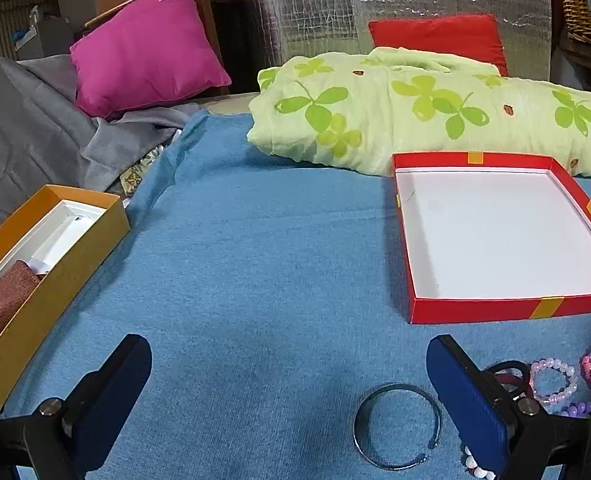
Depth estimate for the point at (189, 412), please.
Options: 32 centimeters | 49 centimeters | 21 centimeters | 73 centimeters
21 centimeters
how far the point at (368, 73) from the point at (170, 288)
Options: 77 centimeters | 45 centimeters
45 centimeters
At what distance from the camera does the point at (158, 95) appear?
Options: 67 centimeters | 45 centimeters
67 centimeters
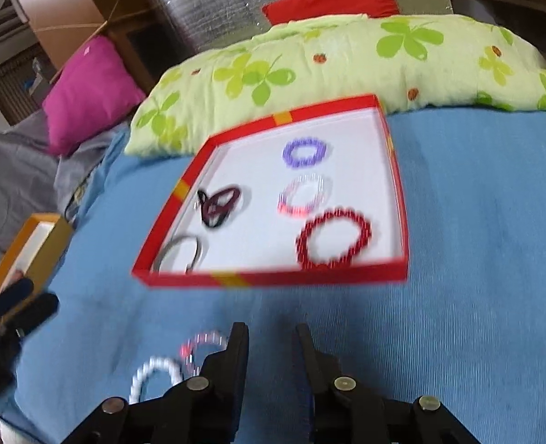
Depth estimate for the point at (220, 52), please.
Options: 19 centimeters | 86 centimeters | 52 centimeters | 32 centimeters
52 centimeters
how far the point at (209, 269) from the point at (449, 211)
Options: 23 centimeters | 13 centimeters
23 centimeters
At what distance from the camera does the point at (352, 31) appear?
Options: 21 centimeters | 34 centimeters
34 centimeters
